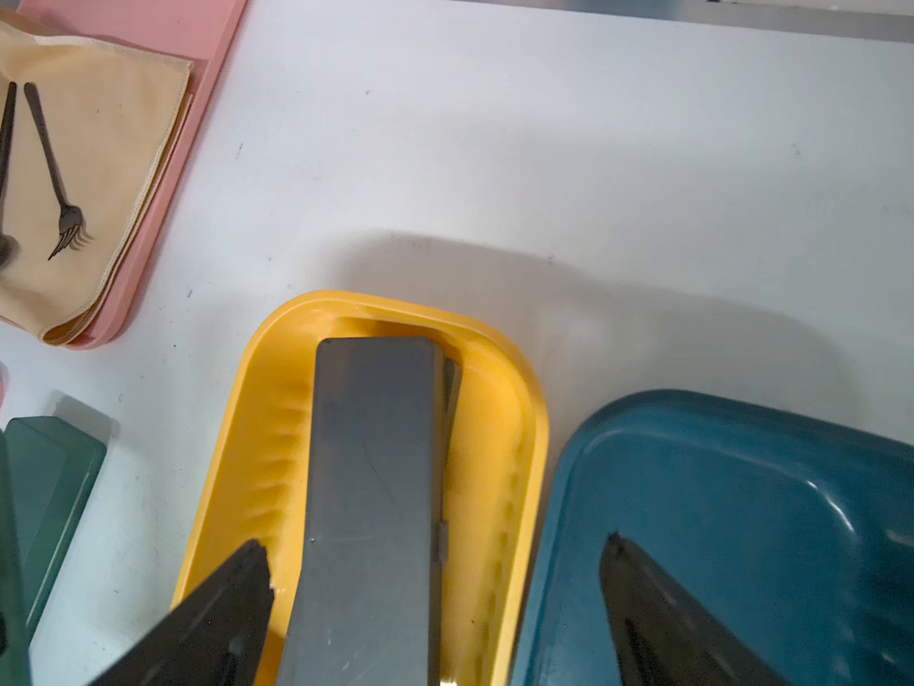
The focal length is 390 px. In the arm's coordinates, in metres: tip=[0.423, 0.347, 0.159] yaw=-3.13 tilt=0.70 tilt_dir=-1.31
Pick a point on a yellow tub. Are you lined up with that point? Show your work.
Yellow tub: at (255, 489)
Going straight down, the gripper lands at: (482, 484)
Offset right in the picture ≈ -0.129 m
Offset up in the picture ≈ -0.004 m
Picture right, in the arm's axes = (cos(yaw), sin(yaw)) = (cos(-3.13), sin(-3.13)) = (-1.000, -0.012)
Picture up, in the arm's axes = (-sin(yaw), cos(yaw)) = (0.012, -1.000)
Move = offset right × picture right + offset up × picture up = -0.129 × (-1.000, -0.012) + (-0.004) × (0.012, -1.000) = (0.129, 0.006) m
Target = tip + move = (0.423, 0.347) + (0.129, 0.006) = (0.552, 0.353) m
Distance to move = √(0.129² + 0.006²) = 0.129 m
Lined up (within 0.02 m)? 0.129 ≥ 0.02, so no
